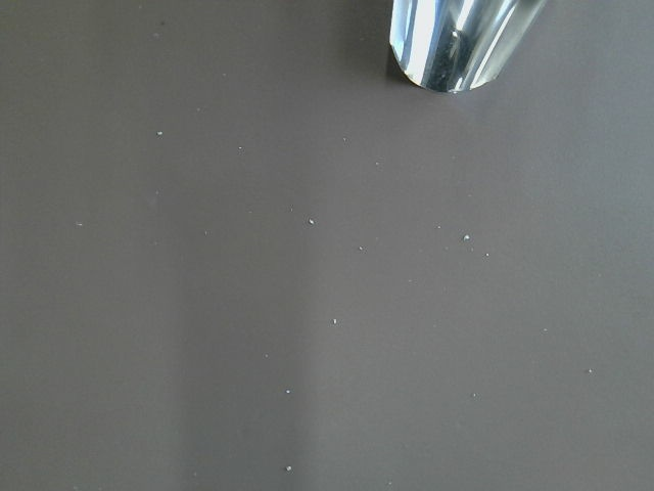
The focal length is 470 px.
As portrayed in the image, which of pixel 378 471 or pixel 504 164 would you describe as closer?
pixel 504 164

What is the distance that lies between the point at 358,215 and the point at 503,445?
0.617 ft

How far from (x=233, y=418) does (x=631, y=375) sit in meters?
0.27

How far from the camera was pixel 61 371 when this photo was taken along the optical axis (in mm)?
342

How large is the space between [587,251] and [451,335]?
104 mm

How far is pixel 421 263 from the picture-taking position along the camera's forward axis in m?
0.32

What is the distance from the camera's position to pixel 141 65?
0.32 meters

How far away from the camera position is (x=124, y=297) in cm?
33.3

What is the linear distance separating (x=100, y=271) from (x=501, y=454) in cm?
30.7

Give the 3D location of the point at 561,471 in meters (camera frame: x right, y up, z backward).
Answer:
(0.161, -0.157, -0.326)

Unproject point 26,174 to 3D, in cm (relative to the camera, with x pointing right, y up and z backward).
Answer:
(-21.1, 4.9, -32.9)

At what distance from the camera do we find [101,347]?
33.8cm

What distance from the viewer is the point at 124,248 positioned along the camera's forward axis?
1.082 ft

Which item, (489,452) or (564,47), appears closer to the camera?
(564,47)

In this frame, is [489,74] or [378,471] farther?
[378,471]

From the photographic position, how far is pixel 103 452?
0.35m

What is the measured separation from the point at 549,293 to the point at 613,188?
79mm

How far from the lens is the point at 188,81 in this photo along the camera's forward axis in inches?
12.43

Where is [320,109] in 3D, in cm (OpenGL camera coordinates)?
(-0.5, 8.8, -31.2)

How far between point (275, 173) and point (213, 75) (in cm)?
7.7

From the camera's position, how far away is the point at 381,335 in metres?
0.32
